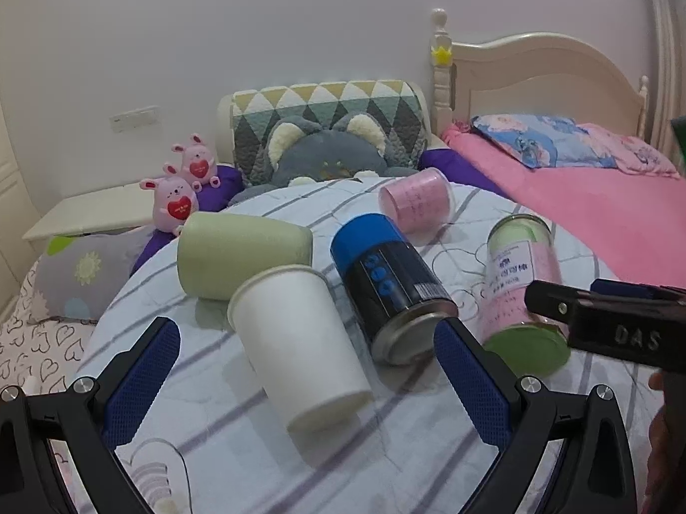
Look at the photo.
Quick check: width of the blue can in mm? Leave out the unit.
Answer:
59
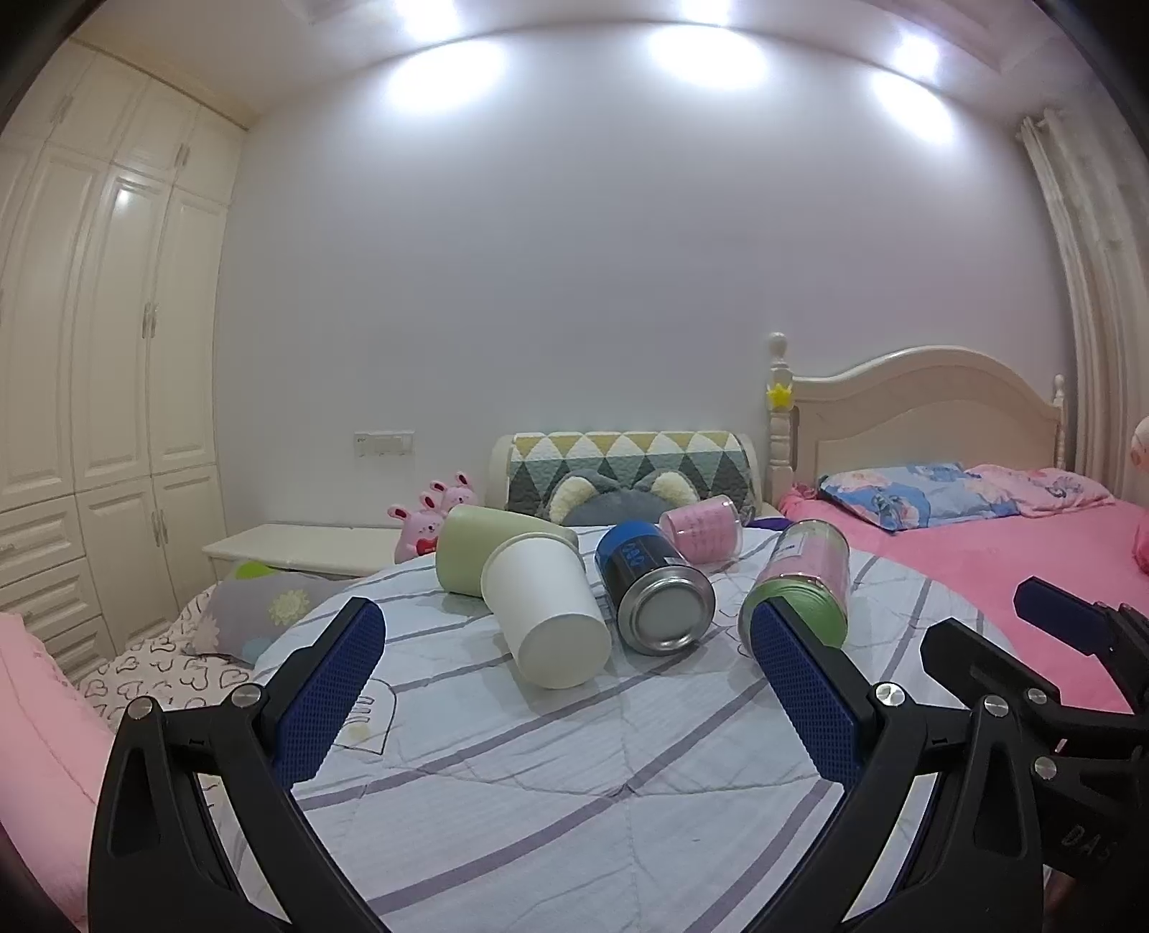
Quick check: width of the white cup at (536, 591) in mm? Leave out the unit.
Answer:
55
